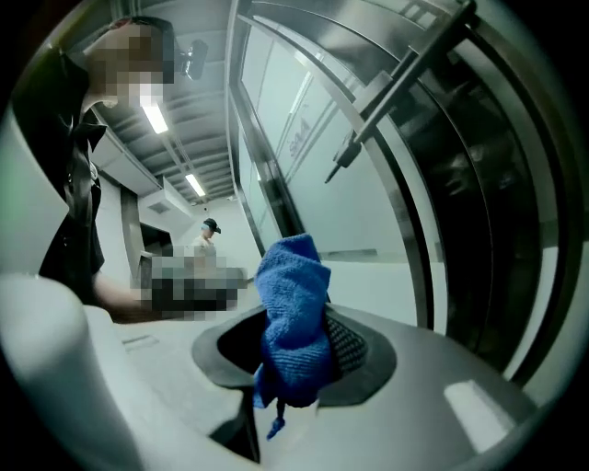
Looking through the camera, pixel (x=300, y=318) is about 7cm away.
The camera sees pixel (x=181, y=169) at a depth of 238cm.
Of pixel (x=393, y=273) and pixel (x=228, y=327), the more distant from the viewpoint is pixel (x=393, y=273).
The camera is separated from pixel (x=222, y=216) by 422cm.
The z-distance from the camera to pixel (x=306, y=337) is 7cm.
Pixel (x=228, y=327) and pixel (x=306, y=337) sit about 4cm from each other.
